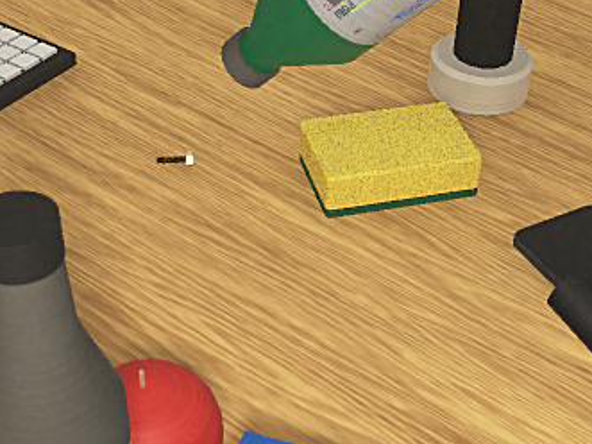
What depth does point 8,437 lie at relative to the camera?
0.41 metres

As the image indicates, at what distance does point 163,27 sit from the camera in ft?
3.07

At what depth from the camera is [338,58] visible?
21.10 inches

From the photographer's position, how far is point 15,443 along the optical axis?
0.41 metres
